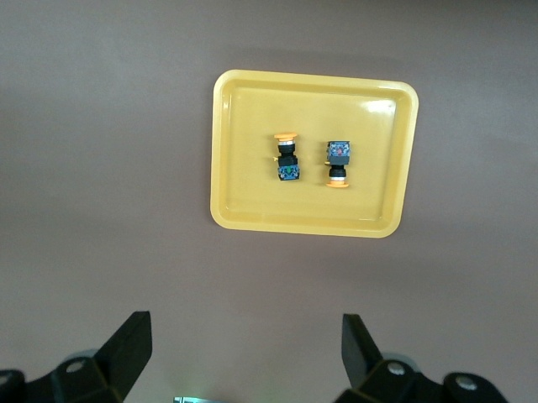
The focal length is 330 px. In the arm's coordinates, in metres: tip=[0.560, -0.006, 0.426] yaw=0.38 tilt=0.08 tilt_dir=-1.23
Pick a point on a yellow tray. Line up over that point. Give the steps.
Yellow tray: pixel (245, 168)
Going straight down, the gripper lands at: (263, 189)
Offset right in the picture ≈ -0.031 m
Offset up in the picture ≈ 0.037 m
Picture right, in the arm's axes = (cos(yaw), sin(yaw)) = (cos(0.38), sin(0.38)) = (0.929, 0.371)
Picture up, in the arm's axes = (-sin(yaw), cos(yaw)) = (-0.371, 0.929)
Move = offset right × picture right + offset up × picture up = -0.031 × (0.929, 0.371) + 0.037 × (-0.371, 0.929) = (-0.043, 0.023) m
New position = tip + move = (0.560, -0.006) + (-0.043, 0.023) = (0.517, 0.017) m
Distance to move = √((-0.043)² + 0.023²) = 0.049 m
Lined up to begin with (within 0.02 m)? 0.049 ≥ 0.02, so no
